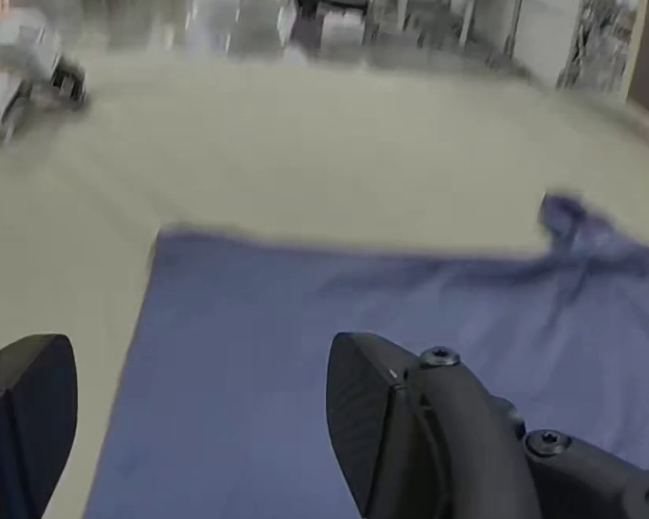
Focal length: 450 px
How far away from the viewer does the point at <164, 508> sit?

Roughly 0.233 m

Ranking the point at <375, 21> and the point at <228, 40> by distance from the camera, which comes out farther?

The point at <375, 21>

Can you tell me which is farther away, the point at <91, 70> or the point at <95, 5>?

The point at <95, 5>

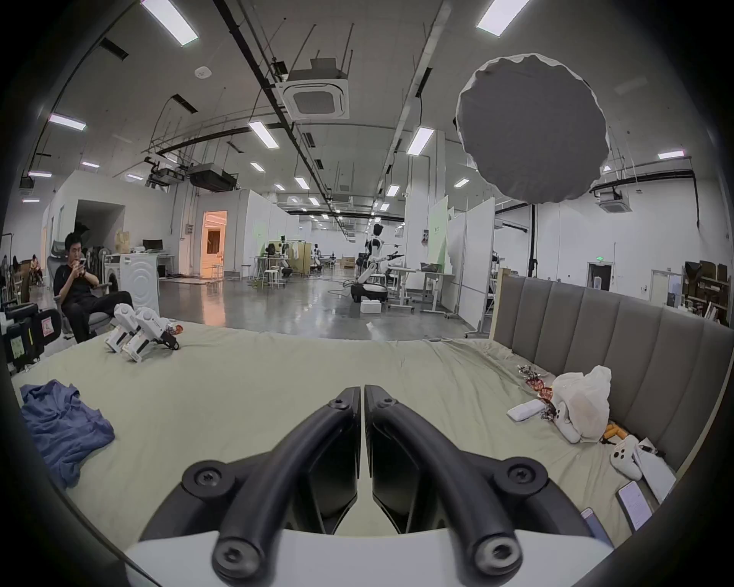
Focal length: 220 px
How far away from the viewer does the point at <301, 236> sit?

Roughly 7.018 m

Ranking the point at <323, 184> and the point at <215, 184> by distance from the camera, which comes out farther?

The point at <323, 184>

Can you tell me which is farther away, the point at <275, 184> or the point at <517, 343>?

The point at <275, 184>

